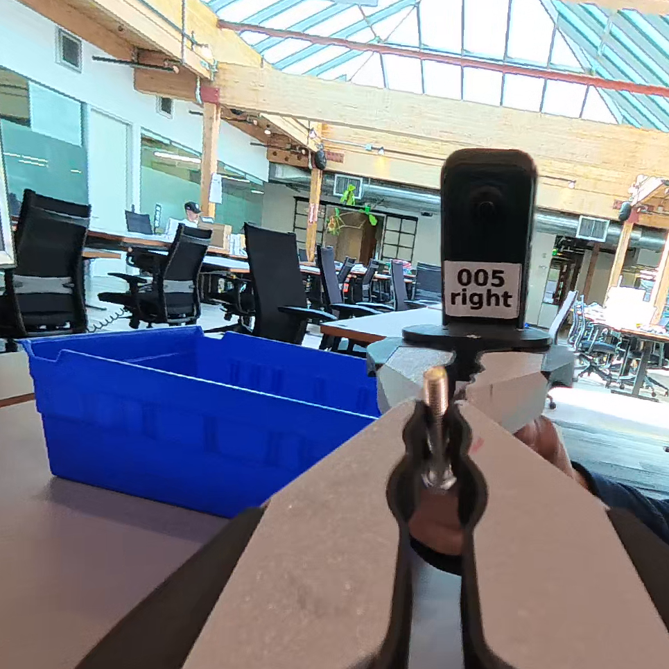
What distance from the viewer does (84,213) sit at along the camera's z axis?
3.312m

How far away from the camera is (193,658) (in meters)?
0.068

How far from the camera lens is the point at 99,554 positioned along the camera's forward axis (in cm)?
34.9

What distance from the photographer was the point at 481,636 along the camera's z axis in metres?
0.064

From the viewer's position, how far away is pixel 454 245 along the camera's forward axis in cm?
28.4

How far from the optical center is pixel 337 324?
2090 mm

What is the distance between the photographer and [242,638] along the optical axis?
69 mm
